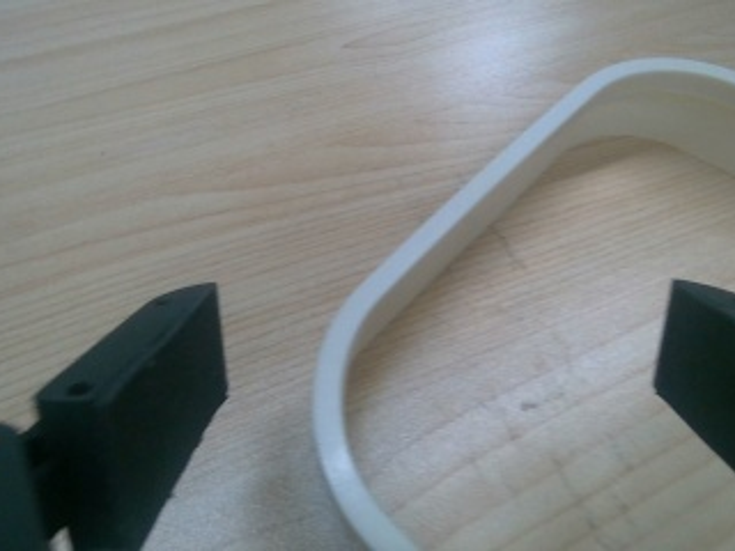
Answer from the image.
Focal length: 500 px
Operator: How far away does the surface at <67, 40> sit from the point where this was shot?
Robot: Around 220 millimeters.
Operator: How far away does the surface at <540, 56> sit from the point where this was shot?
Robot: Around 210 millimeters.
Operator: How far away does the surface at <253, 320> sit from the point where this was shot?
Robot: Around 147 millimeters.
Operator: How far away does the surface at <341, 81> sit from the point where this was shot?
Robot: Around 203 millimeters.
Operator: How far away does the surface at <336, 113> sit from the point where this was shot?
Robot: Around 193 millimeters.
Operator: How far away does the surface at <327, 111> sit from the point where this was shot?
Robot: Around 194 millimeters.
